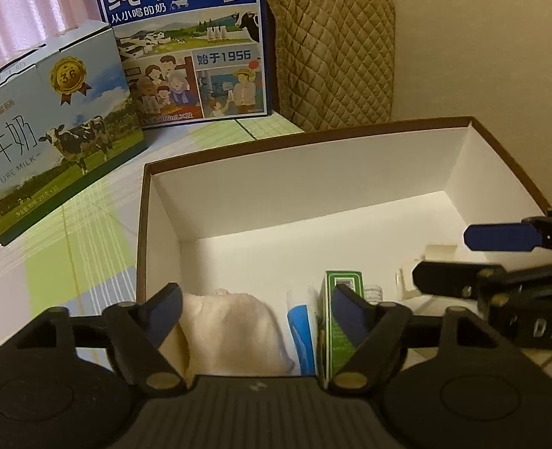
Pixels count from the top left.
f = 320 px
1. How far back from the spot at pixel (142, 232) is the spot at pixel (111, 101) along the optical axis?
The spot at pixel (111, 101) is farther by 142mm.
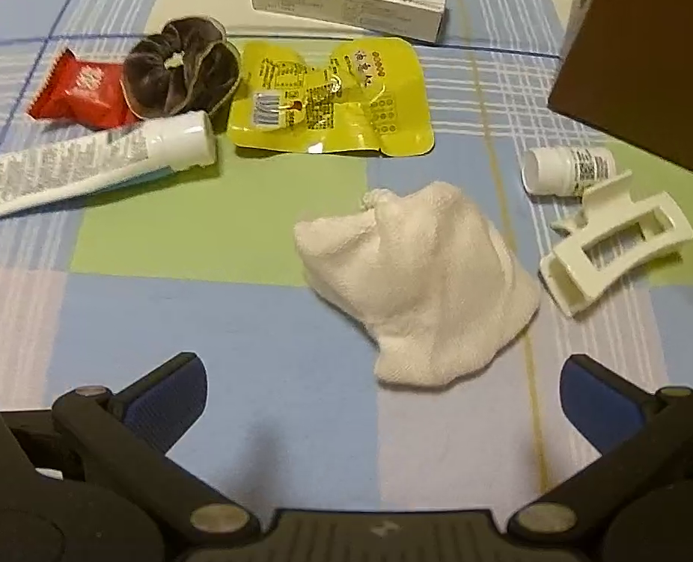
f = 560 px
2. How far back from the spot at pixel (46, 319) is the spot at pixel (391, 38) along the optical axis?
The spot at pixel (391, 38) is farther by 67mm.
